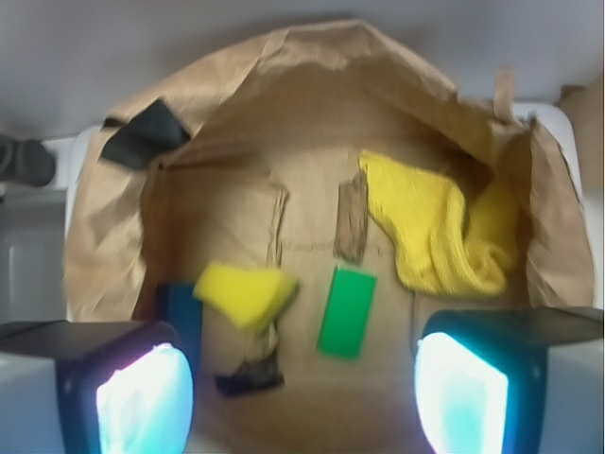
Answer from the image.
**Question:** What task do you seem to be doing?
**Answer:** Picking or sorting items from a bin.

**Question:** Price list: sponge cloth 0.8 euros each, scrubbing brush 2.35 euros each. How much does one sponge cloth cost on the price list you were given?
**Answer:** One sponge cloth costs 0.8 euros.

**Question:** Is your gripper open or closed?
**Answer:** It's open.

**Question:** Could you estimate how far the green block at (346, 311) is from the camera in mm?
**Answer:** 221 millimetres

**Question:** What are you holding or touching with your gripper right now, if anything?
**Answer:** I don't appear to be holding anything.

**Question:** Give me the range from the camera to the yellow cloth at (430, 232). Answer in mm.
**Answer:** 209 millimetres

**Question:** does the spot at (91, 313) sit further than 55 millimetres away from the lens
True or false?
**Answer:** True

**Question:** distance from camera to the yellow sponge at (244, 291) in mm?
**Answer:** 197 millimetres

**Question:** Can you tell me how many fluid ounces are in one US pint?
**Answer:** There are 16 US fluid ounces in one US pint.

